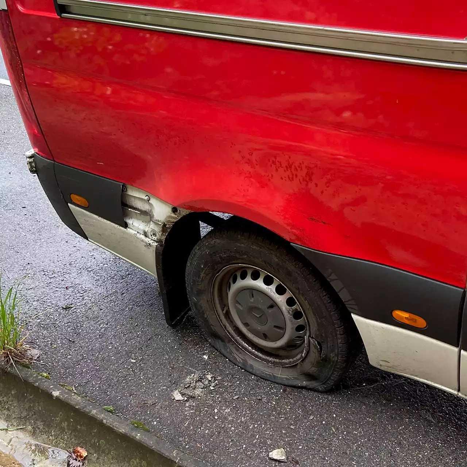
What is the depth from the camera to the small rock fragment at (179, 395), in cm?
238.3
